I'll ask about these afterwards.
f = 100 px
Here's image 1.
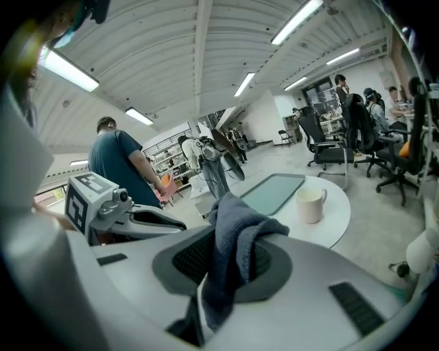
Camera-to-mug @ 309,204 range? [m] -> 0.23 m
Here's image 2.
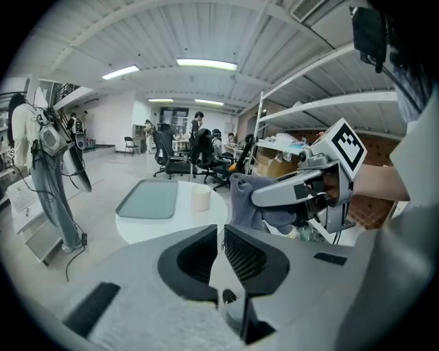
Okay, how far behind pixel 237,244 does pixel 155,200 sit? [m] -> 0.35 m
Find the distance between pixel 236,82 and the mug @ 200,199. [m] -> 3.76 m
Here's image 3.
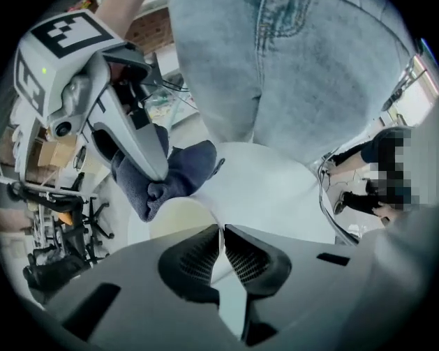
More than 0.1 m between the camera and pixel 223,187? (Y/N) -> Y
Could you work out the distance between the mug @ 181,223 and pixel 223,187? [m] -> 0.09 m
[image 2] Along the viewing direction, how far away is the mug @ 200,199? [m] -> 0.40 m
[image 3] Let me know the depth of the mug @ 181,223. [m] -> 0.12 m
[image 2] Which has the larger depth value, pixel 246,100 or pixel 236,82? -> pixel 246,100
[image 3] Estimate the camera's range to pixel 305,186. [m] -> 0.18 m
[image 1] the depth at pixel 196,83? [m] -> 2.11 m
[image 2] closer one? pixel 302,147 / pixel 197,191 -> pixel 197,191
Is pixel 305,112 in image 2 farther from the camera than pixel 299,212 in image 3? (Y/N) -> Y
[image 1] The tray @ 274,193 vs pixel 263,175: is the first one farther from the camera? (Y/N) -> N
